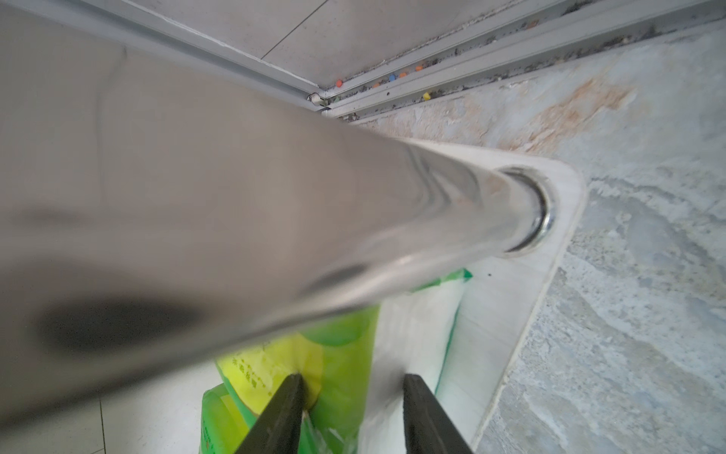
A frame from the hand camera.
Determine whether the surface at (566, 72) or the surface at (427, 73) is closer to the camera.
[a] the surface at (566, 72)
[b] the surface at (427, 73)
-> [a] the surface at (566, 72)
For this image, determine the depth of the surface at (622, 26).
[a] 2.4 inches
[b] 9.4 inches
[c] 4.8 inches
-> [c] 4.8 inches
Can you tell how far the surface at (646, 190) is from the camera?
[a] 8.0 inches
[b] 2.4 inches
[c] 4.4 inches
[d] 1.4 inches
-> [c] 4.4 inches
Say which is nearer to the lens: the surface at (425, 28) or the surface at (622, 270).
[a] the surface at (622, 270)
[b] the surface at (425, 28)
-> [a] the surface at (622, 270)
